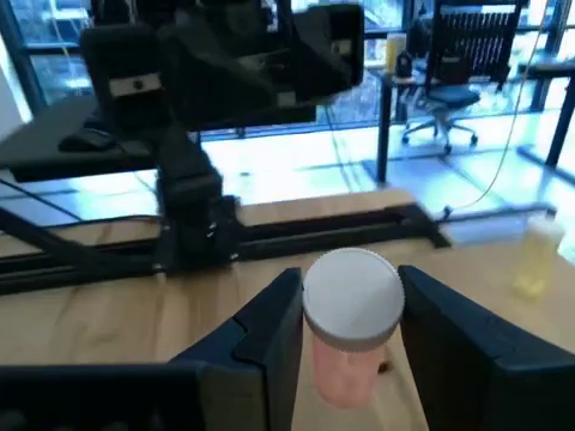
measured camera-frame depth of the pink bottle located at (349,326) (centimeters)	9
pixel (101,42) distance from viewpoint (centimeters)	20
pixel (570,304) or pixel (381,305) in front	pixel (381,305)
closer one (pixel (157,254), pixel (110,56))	pixel (110,56)
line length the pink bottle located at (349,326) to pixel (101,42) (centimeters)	19
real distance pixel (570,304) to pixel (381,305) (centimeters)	27
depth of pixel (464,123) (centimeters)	355
